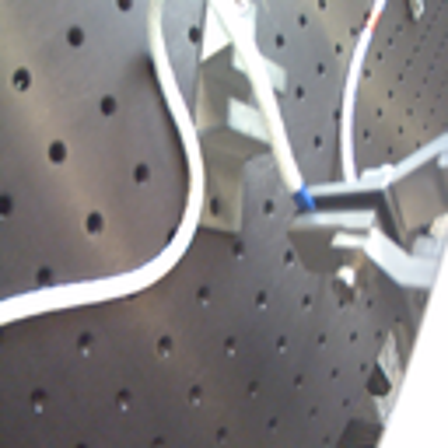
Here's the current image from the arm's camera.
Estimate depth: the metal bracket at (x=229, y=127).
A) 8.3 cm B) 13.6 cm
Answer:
B
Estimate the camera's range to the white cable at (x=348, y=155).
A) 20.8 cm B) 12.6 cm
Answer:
A
